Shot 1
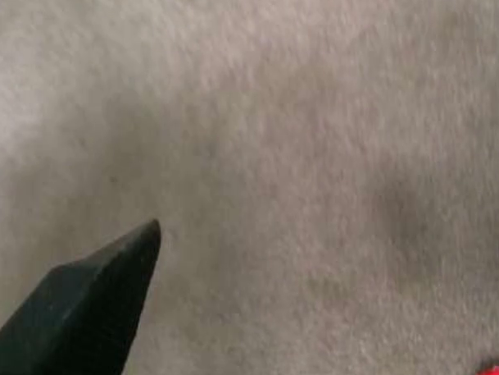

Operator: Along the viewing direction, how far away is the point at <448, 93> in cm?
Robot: Roughly 24.6 centimeters.
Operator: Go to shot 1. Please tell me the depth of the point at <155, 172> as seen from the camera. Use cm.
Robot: Roughly 32.8 centimeters.
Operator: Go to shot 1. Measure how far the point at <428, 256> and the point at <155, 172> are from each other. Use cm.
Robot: Roughly 21.1 centimeters.
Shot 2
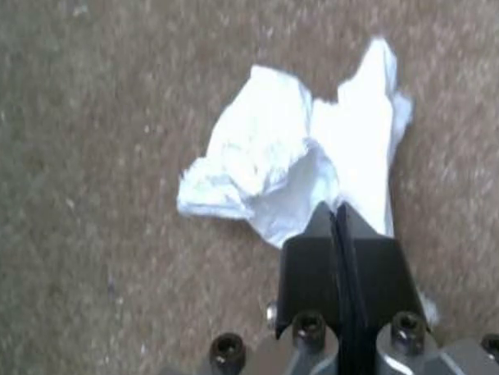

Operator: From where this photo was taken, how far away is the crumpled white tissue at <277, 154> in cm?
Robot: Roughly 14.2 centimeters.
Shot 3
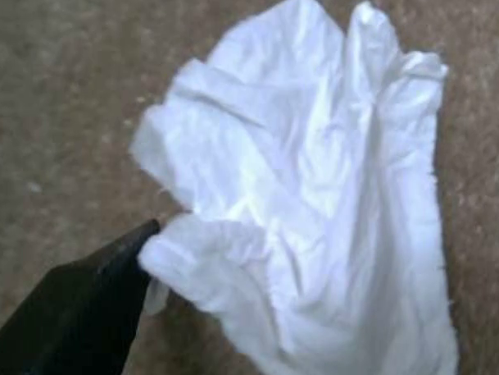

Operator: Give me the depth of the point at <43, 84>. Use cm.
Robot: Roughly 13.3 centimeters.
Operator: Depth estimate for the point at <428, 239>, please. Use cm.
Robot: Roughly 10.2 centimeters.
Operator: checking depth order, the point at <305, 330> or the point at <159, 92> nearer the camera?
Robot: The point at <305, 330>.
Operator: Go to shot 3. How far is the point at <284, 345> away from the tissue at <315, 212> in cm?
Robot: Roughly 2.8 centimeters.
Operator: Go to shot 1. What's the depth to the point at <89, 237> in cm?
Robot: Roughly 33.6 centimeters.
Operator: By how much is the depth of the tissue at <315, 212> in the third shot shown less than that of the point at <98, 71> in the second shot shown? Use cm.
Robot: 6.8 centimeters.
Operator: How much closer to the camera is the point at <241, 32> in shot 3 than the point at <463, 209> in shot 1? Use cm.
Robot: 11.5 centimeters.
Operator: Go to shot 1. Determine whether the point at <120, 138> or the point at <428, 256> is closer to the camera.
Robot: The point at <428, 256>.
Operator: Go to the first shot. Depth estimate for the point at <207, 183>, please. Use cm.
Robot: Roughly 31.5 centimeters.
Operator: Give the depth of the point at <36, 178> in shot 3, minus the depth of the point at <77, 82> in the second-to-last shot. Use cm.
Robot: -4.9 centimeters.
